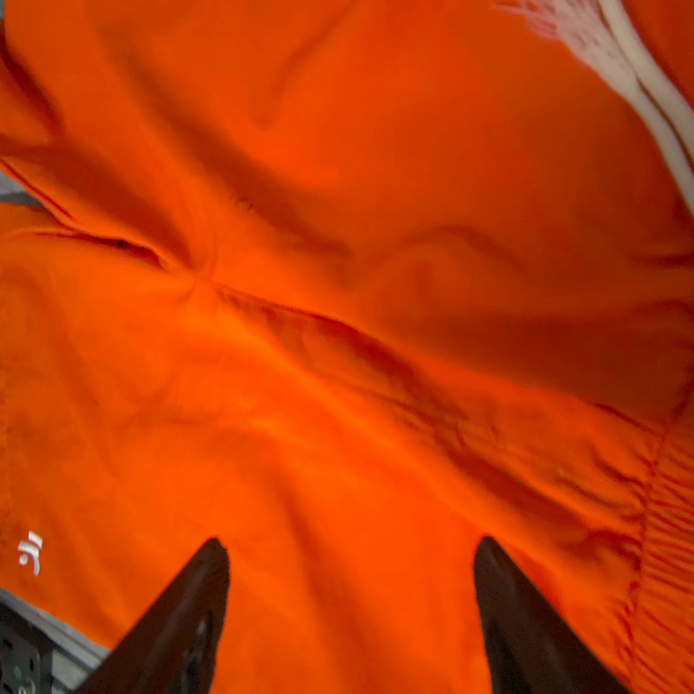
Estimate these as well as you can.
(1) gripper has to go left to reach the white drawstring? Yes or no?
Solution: No.
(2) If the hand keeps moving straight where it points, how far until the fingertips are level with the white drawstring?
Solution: 99 mm.
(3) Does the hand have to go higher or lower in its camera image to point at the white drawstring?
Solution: Up.
